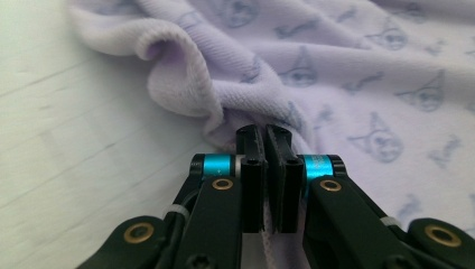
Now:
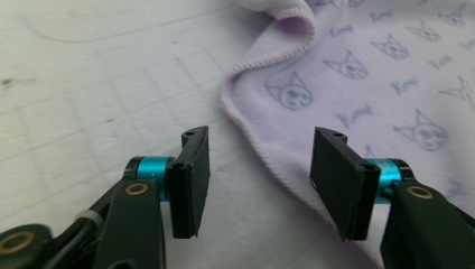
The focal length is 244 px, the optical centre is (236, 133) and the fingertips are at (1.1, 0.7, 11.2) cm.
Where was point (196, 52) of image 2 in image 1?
[76, 116]
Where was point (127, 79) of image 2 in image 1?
out of view
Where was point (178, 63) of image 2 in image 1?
[46, 139]
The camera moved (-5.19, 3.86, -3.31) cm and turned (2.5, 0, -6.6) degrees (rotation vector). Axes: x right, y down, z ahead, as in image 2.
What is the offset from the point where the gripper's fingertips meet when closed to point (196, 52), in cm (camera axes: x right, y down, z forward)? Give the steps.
In image 1: (76, 116)
Lens distortion: small
Without the rotation = (76, 116) rotated by (-2.5, 0, 6.6) degrees = (79, 108)
Parallax in x = 79 − 196 = -117 px
Pixels from centre = 79 − 236 = -157 px
Depth = (focal length × move right − pixels from centre × move ahead) ÷ parallax = (244 × (-5.19) − (-157) × (-3.31)) ÷ (-117) = (-1266.36 − 519.67) ÷ (-117) = -1786.03 ÷ (-117) = 15.3 cm
Right of the camera = (x − centre x) × depth ÷ focal length = (196 − 236) × 15.3 ÷ 244 = -2.5 cm
Down from the camera = (y − centre y) × depth ÷ focal length = (52 − 133) × 15.3 ÷ 244 = -5.1 cm
Offset = (right, down, depth) − fingertips = (-2.5, -5.1, 15.3) − (1.1, 0.7, 11.2) = (-3.6, -5.8, 4.1) cm
Between the fingers? no
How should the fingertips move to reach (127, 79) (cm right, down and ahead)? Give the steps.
In image 1: out of view, so can't triangulate
Depth by eye ≈ 12.9 cm
Right of the camera = (x − centre x) × depth ÷ focal length = (127 − 236) × 12.9 ÷ 244 = -5.8 cm
Down from the camera = (y − centre y) × depth ÷ focal length = (79 − 133) × 12.9 ÷ 244 = -2.9 cm
Offset = (right, down, depth) − fingertips = (-5.8, -2.9, 12.9) − (1.1, 0.7, 11.2) = (-6.9, -3.6, 1.7) cm
Between the fingers? no
